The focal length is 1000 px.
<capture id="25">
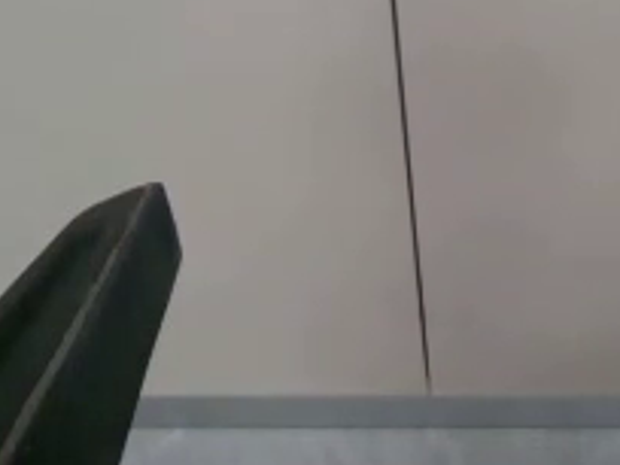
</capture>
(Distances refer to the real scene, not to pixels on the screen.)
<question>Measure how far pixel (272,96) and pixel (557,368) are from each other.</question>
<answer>approx. 34.2 centimetres</answer>
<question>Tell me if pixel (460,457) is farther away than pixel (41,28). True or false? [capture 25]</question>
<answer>true</answer>
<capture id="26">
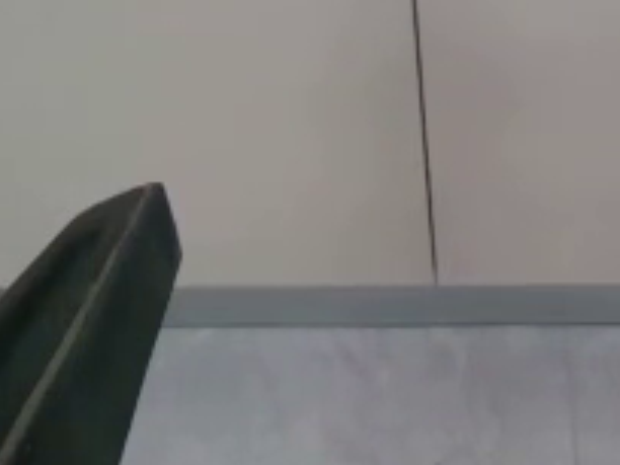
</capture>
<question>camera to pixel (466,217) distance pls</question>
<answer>approx. 87.1 centimetres</answer>
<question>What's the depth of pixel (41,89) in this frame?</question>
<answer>approx. 82.6 centimetres</answer>
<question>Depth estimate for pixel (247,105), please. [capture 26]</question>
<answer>approx. 81.1 centimetres</answer>
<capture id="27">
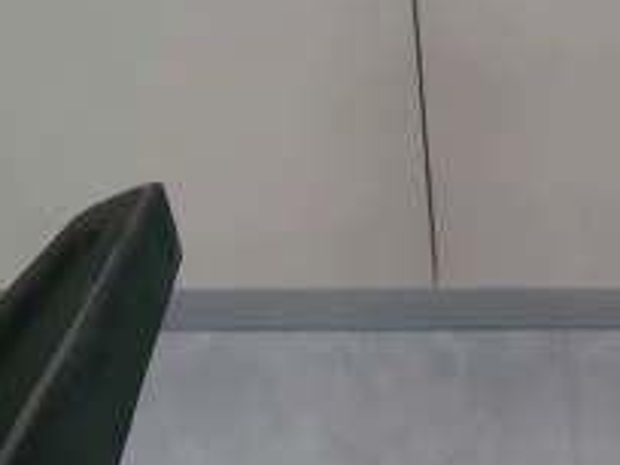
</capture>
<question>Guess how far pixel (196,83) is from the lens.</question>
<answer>approx. 80.2 centimetres</answer>
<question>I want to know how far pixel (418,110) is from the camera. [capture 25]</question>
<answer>approx. 62.6 centimetres</answer>
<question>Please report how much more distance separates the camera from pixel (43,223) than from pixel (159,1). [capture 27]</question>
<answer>approx. 17.3 centimetres</answer>
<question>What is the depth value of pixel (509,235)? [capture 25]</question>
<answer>approx. 69.2 centimetres</answer>
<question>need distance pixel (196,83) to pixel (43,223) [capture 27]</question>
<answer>approx. 22.0 centimetres</answer>
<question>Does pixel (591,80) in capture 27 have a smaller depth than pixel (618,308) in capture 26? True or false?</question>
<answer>true</answer>
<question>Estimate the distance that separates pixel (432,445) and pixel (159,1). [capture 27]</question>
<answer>approx. 48.2 centimetres</answer>
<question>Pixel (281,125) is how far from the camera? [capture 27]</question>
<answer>approx. 82.2 centimetres</answer>
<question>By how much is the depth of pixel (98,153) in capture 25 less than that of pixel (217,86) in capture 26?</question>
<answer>11.9 centimetres</answer>
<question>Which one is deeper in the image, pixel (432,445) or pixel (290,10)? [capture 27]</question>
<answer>pixel (432,445)</answer>
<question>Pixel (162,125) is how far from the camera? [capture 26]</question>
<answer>approx. 83.6 centimetres</answer>
